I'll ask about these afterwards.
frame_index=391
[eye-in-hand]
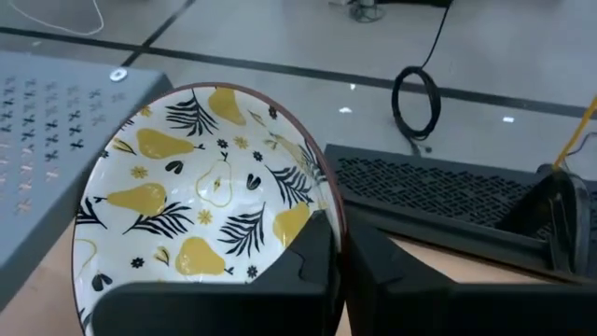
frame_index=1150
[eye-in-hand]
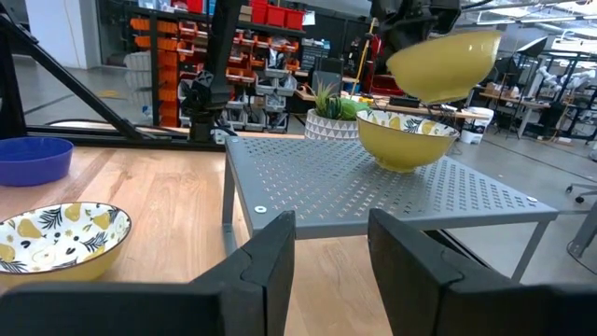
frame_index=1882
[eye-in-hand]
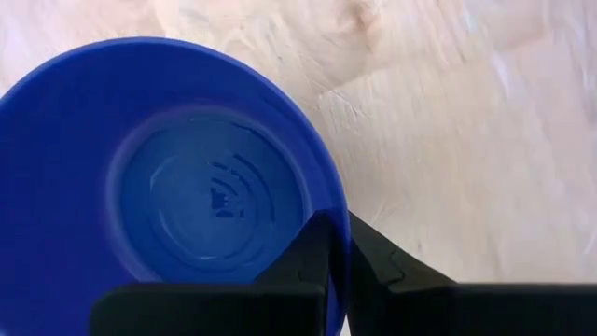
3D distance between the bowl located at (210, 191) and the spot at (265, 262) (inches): 1.5
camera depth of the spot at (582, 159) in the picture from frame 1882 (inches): 4.9
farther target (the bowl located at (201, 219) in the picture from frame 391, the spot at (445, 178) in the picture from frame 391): spot at (445, 178) in the picture from frame 391
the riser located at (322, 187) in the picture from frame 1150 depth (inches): 11.2
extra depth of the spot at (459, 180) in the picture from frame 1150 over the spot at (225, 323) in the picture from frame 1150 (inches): 12.3
